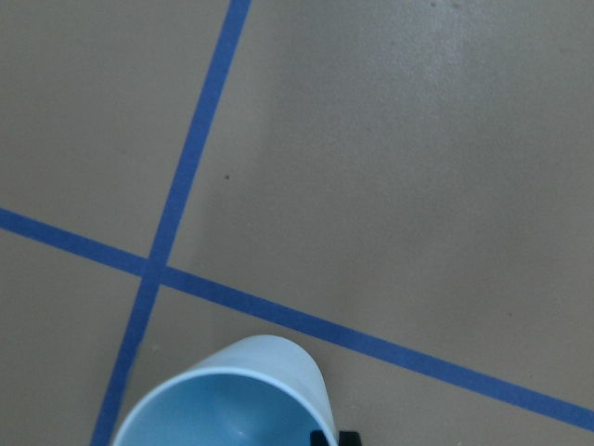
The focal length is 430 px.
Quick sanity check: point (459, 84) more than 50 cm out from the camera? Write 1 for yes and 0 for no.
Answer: 0
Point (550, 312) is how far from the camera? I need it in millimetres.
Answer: 208 mm
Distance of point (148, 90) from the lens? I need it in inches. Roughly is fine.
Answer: 8 in
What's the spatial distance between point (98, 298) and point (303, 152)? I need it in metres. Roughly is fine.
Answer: 0.13 m
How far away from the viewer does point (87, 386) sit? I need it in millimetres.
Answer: 219 mm
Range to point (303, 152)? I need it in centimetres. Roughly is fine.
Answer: 21 cm
